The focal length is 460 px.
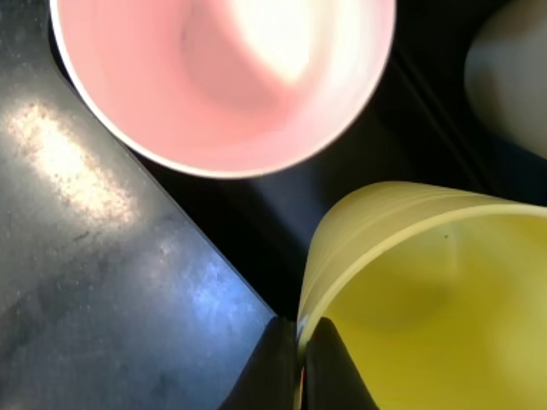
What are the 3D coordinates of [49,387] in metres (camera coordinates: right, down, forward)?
(-0.101, 0.082, 0.207)

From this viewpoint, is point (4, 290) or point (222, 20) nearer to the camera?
point (222, 20)

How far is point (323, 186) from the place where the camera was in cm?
18.9

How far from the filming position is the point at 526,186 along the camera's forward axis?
7.61 inches

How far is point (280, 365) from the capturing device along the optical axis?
0.255ft

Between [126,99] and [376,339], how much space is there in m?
0.11

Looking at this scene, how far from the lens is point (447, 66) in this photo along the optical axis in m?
0.18

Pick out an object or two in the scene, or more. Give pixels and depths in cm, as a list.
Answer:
- tilted yellow plastic cup (500, 327): 13.8 cm

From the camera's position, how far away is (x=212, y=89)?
0.554 ft

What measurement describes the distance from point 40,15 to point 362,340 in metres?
0.17

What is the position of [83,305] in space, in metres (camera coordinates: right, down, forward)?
(-0.082, 0.043, 0.200)

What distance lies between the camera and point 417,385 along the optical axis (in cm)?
14.1

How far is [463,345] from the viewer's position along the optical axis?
0.15 m

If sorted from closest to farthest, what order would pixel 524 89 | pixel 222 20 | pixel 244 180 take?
1. pixel 524 89
2. pixel 222 20
3. pixel 244 180

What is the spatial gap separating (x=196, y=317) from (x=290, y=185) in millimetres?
73

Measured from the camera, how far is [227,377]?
0.692 feet

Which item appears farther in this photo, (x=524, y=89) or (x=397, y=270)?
(x=397, y=270)
